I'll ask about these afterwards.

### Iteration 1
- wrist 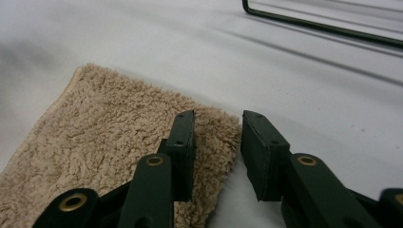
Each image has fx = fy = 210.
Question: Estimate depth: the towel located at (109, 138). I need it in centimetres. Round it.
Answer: 11cm.

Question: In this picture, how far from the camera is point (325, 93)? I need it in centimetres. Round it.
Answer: 12cm.

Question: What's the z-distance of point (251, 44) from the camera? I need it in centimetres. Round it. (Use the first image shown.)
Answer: 15cm.

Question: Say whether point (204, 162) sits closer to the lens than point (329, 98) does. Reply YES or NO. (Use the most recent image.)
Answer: YES.


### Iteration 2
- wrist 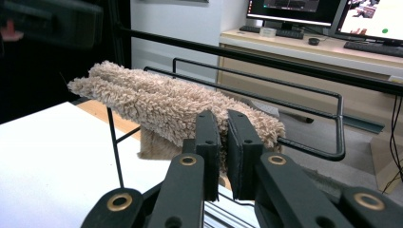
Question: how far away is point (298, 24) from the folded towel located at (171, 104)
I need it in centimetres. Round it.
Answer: 166cm.

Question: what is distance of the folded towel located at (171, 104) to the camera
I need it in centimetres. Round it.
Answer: 12cm.

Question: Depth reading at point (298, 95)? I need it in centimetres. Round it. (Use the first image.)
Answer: 12cm.

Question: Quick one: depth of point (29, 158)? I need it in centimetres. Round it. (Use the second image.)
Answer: 46cm.

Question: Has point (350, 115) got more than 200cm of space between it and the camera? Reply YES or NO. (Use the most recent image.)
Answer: NO.

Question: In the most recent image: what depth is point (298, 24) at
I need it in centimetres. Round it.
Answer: 146cm.

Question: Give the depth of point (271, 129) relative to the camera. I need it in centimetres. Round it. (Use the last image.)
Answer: 10cm.

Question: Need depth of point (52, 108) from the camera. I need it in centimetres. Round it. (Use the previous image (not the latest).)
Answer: 14cm.

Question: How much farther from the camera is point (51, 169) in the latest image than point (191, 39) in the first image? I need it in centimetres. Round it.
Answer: 26cm.

